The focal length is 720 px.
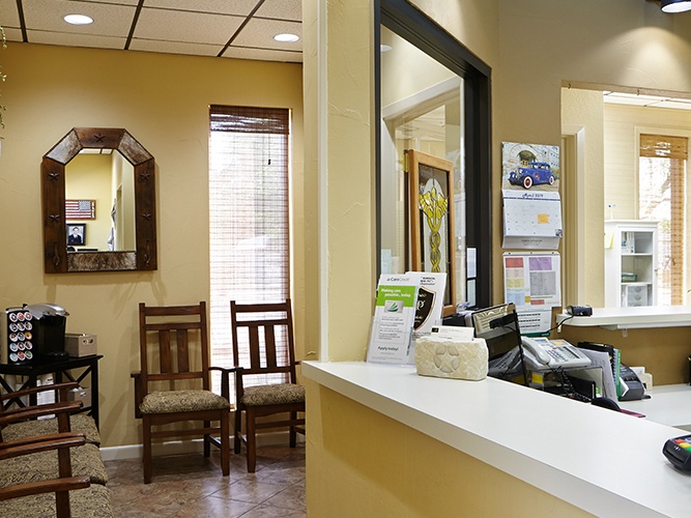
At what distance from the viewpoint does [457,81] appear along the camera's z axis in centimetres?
318

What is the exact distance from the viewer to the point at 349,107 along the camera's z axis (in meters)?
2.29

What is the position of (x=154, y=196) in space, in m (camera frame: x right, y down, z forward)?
(-1.35, -0.44, 5.06)

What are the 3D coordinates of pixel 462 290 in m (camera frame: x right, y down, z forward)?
(0.53, 0.14, 3.27)

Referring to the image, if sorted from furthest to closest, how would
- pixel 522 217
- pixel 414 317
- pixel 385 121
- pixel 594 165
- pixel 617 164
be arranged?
1. pixel 617 164
2. pixel 594 165
3. pixel 522 217
4. pixel 385 121
5. pixel 414 317

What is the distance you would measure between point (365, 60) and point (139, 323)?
3.24 meters

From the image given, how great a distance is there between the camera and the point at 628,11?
3729 millimetres

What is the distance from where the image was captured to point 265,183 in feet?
17.7

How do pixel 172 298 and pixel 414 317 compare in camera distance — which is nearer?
pixel 414 317

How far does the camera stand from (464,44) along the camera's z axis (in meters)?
2.99

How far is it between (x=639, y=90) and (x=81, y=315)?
3.76 metres

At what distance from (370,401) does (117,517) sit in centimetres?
264

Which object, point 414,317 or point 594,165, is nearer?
point 414,317

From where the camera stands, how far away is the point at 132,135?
5.03 metres

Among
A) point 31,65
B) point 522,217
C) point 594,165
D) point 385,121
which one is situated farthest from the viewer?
point 594,165

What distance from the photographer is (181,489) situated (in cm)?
431

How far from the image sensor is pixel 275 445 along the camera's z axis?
5.29 m

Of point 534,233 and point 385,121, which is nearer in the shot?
point 385,121

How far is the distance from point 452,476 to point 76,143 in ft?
13.5

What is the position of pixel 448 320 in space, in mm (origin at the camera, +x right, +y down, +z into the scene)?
(354, 213, 2491)

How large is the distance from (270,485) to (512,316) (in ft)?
7.81

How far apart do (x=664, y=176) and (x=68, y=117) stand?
647 cm

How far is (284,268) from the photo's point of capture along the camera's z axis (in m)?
5.44
